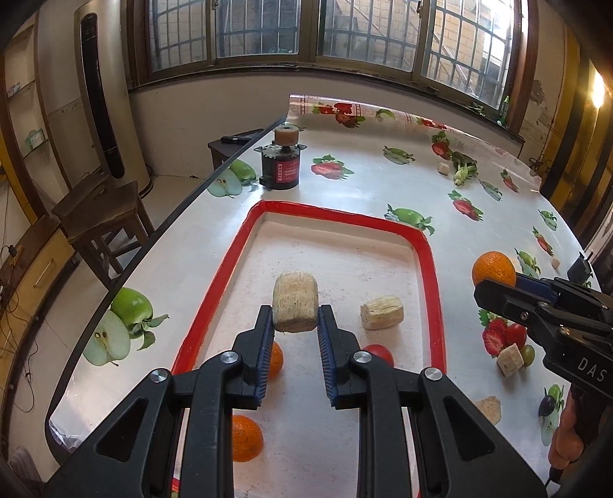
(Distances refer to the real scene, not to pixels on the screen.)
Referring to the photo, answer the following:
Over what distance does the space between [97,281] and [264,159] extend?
4.494ft

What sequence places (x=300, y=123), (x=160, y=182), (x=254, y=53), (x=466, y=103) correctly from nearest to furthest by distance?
1. (x=300, y=123)
2. (x=466, y=103)
3. (x=254, y=53)
4. (x=160, y=182)

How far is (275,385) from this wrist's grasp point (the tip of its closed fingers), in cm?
8.1

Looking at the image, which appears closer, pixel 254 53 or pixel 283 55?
pixel 283 55

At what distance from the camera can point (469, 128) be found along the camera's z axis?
3.052ft

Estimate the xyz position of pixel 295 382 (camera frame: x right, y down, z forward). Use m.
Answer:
(0.001, 0.105, 0.168)

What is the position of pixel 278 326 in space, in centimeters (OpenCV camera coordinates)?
(-0.8, 3.7, 11.2)

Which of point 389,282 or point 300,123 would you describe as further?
point 300,123

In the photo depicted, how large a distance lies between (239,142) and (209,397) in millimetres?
1233

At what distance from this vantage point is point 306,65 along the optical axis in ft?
3.343

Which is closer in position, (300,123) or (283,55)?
(300,123)

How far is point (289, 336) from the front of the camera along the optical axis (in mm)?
196

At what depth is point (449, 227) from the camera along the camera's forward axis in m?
0.308

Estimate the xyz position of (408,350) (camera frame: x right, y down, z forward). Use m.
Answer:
(0.106, 0.091, 0.186)

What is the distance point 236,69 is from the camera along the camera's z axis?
1.075 m

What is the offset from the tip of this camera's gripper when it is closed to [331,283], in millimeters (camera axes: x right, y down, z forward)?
(38, -3, 104)

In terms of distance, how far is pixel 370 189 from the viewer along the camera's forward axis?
35.9 cm

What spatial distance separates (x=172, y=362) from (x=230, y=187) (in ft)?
0.808

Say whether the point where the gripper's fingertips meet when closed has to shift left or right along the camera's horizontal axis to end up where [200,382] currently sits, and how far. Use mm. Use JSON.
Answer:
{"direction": "left", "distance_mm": 31}

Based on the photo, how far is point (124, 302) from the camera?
18.6cm

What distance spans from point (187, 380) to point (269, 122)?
1488mm

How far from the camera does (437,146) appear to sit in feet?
1.649

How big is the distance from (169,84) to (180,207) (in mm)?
1593

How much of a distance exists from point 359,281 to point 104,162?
6.263ft

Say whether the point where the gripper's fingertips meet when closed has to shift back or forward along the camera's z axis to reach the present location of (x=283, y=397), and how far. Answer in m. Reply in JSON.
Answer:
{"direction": "forward", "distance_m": 0.029}

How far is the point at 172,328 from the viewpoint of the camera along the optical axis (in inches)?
7.56

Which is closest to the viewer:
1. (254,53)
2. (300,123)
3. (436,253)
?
(436,253)
